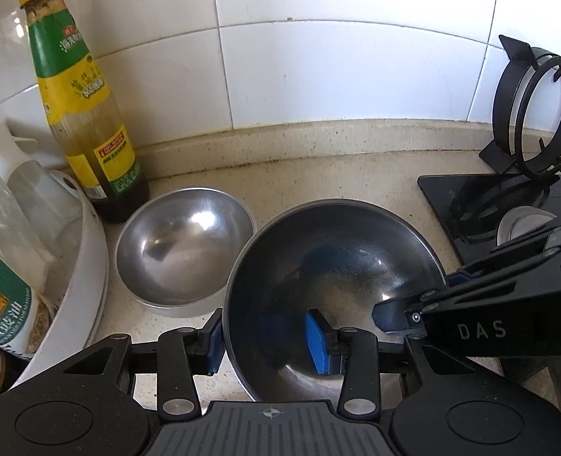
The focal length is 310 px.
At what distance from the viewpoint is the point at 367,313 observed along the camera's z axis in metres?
0.16

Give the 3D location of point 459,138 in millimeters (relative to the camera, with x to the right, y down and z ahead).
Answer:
(253, -128, 366)

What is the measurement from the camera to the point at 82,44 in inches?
7.14

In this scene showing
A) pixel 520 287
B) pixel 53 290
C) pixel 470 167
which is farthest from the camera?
pixel 470 167

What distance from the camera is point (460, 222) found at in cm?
28.8

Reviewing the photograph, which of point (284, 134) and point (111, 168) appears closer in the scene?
point (111, 168)

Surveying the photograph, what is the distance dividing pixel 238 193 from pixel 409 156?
225 millimetres

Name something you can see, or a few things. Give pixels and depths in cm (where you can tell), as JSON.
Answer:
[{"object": "pot ring", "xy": [538, 111]}, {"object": "tall sauce bottle", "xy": [82, 103], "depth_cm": 20.0}, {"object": "large steel bowl", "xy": [333, 263], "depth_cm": 16.0}, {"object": "smaller steel bowl", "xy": [186, 247], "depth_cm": 24.4}, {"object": "white round rack", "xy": [82, 263], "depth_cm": 20.5}]

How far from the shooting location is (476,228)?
283mm

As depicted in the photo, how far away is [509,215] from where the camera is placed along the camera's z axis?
29.0cm

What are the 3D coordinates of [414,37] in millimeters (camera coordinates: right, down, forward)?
(149, -213, 268)

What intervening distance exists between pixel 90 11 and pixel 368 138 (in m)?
0.34

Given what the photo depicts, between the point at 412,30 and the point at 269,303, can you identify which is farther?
the point at 412,30

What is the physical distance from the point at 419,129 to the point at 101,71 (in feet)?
1.24

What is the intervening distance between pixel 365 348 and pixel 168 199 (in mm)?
213

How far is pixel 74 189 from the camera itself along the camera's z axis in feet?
0.85

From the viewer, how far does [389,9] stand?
24.3cm

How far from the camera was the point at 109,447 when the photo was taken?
0.04 m
